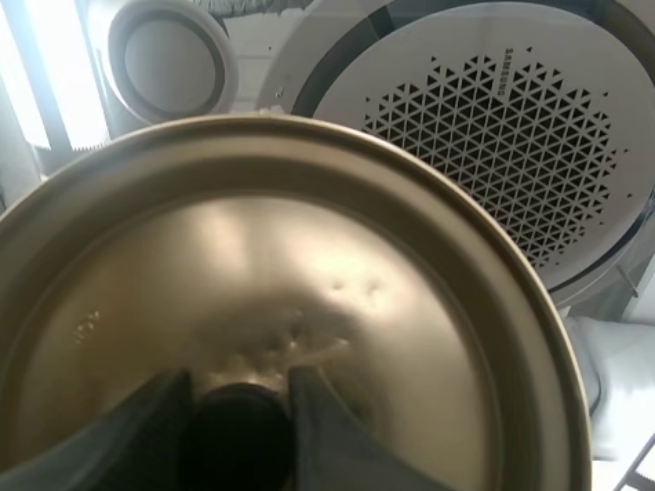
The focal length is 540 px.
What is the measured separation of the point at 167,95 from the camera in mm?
1185

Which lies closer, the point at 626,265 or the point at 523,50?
the point at 523,50

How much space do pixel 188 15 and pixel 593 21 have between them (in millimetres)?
763

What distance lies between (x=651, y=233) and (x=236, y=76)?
0.978 m

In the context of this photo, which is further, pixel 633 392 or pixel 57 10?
pixel 633 392

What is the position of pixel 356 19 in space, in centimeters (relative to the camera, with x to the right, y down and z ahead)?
(5.3, -41.9, 100.9)

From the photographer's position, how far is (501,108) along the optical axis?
3.431ft

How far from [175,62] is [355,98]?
0.400m

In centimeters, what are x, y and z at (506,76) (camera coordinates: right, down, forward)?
(33.0, -31.1, 101.2)

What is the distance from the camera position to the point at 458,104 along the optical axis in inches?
41.41

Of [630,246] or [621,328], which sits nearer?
[630,246]

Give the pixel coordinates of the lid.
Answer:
(265, 277)

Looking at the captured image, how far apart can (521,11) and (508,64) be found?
89 mm

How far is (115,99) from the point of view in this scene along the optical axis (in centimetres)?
120.5

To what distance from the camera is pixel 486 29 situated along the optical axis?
97.6cm

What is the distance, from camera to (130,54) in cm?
114.1

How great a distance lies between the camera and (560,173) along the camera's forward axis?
1.111 m

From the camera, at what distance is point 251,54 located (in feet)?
4.040
